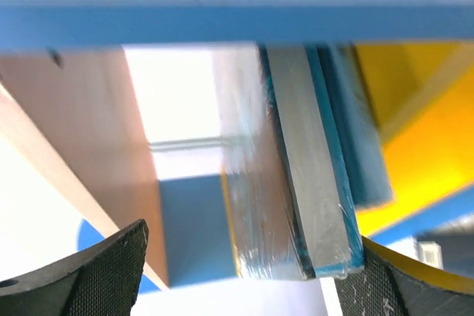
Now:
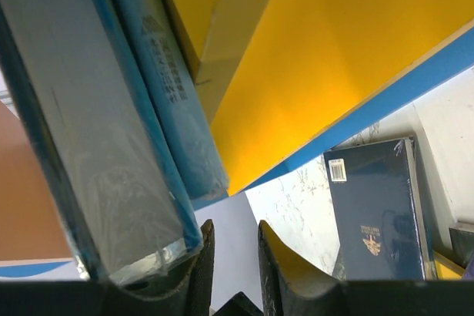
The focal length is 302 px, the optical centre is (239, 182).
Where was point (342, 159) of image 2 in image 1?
[438, 245]
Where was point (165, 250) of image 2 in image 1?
moved
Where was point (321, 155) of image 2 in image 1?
[412, 239]
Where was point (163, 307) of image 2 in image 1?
on the gripper
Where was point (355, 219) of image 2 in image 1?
hidden
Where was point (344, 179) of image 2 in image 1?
[439, 266]
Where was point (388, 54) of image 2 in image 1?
out of view
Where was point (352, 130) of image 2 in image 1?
[451, 218]
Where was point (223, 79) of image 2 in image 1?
[397, 136]
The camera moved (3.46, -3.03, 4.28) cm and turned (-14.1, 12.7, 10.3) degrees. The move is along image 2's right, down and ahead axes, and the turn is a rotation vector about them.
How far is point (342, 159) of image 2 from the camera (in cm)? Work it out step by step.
Match in image 1: (438, 245)
Lens distortion: small
Without the rotation = (438, 245) rotated by (14.1, -12.7, -10.3) degrees = (353, 141)
Disparity in y = 141 - 159 = -18 px
Pixels from centre = 141 - 182 = -41 px
Depth = (focal length * move down - pixels from centre * move ahead) / disparity = (302 * (-3.03) - (-41) * 4.28) / (-18) = (-915.06 - (-175.48)) / (-18) = -739.58 / (-18) = 41.1 cm
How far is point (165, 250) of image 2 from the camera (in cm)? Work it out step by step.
Match in image 1: it moved, so can't triangulate
Depth: about 6.8 cm
